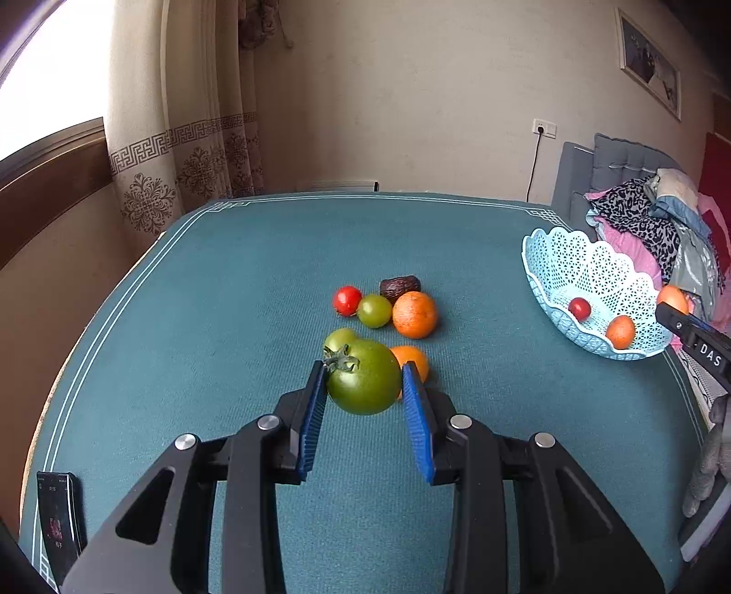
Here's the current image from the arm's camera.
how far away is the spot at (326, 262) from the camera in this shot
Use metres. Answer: 0.333
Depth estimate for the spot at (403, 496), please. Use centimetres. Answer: 14.7
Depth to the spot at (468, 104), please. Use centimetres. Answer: 110.8
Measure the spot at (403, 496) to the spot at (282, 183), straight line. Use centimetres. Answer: 150.2
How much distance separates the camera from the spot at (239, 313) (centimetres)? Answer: 26.4
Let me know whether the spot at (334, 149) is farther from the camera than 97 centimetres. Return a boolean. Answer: True
